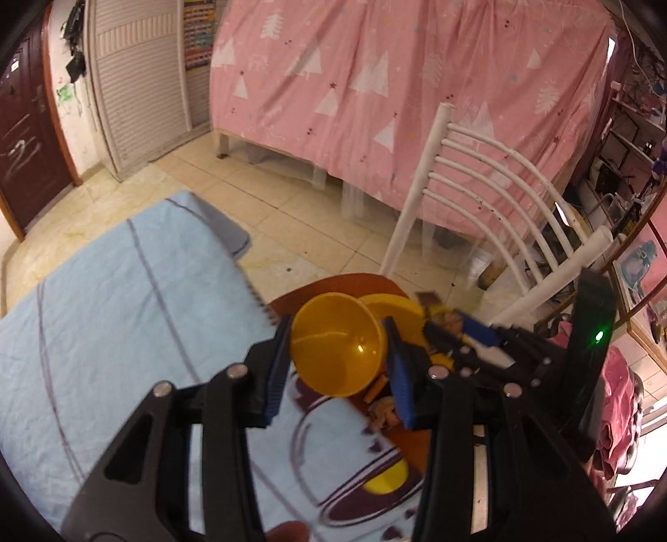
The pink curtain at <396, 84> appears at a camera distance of 88.0 cm.
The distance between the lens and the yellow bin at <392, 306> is 34.4 cm.
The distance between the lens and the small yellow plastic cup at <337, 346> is 10.9 cm.
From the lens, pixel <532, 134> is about 71.9 cm away.
